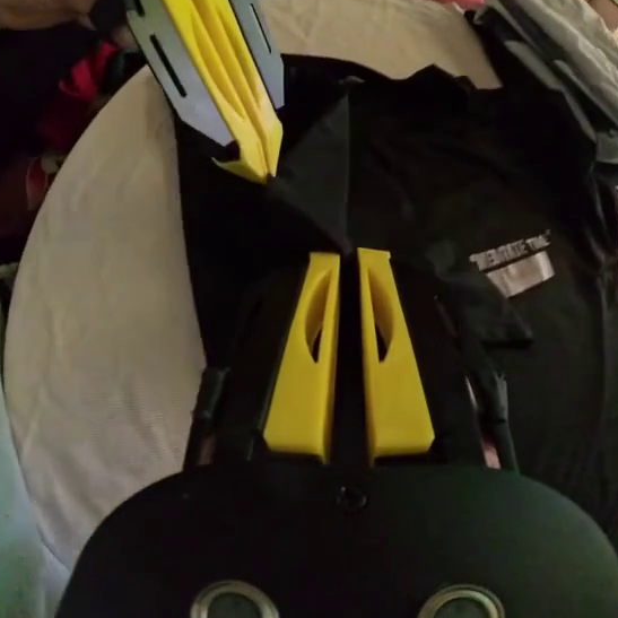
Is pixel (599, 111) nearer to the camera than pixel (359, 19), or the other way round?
Pixel (599, 111).

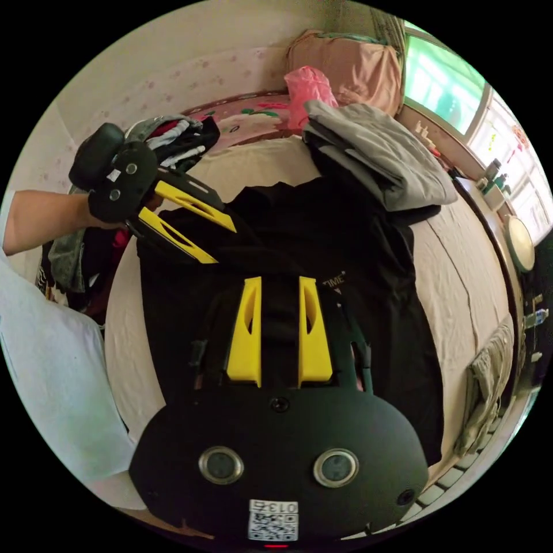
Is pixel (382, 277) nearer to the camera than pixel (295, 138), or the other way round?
Pixel (382, 277).

